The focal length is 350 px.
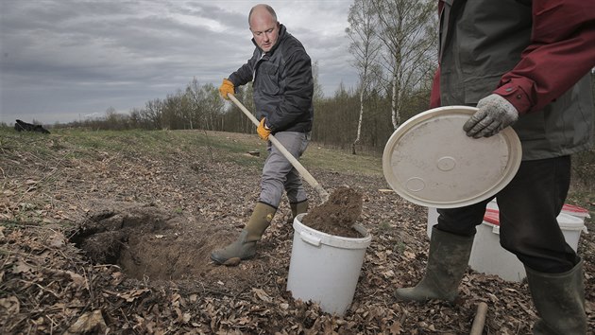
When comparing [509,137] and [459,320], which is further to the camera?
[459,320]

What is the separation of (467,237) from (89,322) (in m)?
2.56

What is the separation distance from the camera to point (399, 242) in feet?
13.6

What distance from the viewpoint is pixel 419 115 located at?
1908mm

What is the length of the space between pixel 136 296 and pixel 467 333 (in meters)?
2.35

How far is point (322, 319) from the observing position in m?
2.49

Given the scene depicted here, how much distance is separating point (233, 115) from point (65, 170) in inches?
1299

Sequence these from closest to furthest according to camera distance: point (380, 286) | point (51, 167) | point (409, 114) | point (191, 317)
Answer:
1. point (191, 317)
2. point (380, 286)
3. point (51, 167)
4. point (409, 114)

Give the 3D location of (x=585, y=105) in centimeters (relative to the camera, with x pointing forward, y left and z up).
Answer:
(186, -152, 33)

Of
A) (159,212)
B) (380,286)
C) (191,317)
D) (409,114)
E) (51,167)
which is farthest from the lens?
(409,114)

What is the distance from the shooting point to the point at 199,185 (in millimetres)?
6984

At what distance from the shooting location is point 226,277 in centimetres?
295

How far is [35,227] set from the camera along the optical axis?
3002 mm

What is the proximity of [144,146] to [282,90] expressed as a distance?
7.44 metres

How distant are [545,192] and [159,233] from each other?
142 inches

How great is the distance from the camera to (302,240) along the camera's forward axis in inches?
98.8

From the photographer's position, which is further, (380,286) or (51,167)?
(51,167)

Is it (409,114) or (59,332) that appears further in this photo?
(409,114)

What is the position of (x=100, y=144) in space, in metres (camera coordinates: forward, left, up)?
(8.05, 4.49, 0.53)

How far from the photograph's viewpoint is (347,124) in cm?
3139

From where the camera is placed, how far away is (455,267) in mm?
2646

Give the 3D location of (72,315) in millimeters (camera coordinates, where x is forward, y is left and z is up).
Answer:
(2127, 1357, -890)

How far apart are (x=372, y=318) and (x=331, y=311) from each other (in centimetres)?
31
